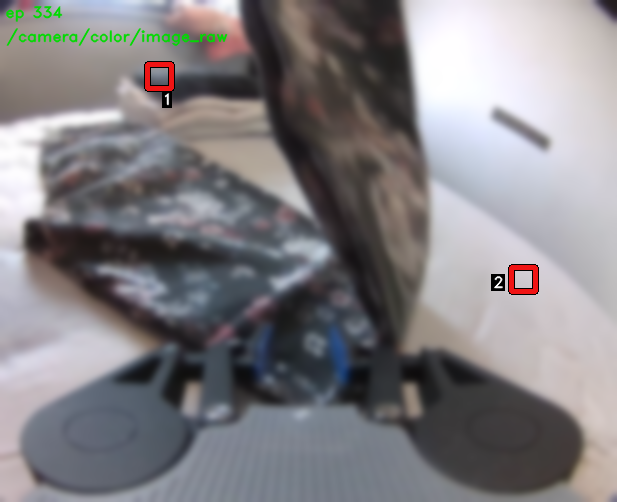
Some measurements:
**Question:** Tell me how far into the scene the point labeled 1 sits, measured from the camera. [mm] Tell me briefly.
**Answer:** About 431mm.

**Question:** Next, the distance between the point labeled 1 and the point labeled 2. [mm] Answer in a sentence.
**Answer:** I'd say 845mm.

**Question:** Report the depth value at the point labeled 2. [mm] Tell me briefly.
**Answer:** About 472mm.

